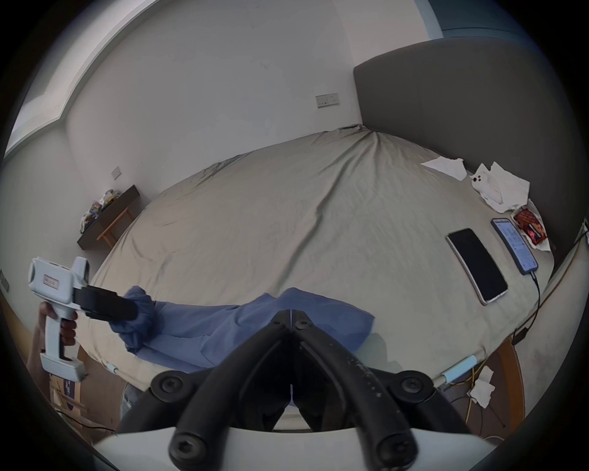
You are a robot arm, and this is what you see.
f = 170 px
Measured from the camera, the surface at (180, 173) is 1.315 m away.
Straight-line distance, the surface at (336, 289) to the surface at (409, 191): 0.334 m.
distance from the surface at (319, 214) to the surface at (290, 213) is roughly 0.077 m
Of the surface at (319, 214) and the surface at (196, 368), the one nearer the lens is the surface at (196, 368).
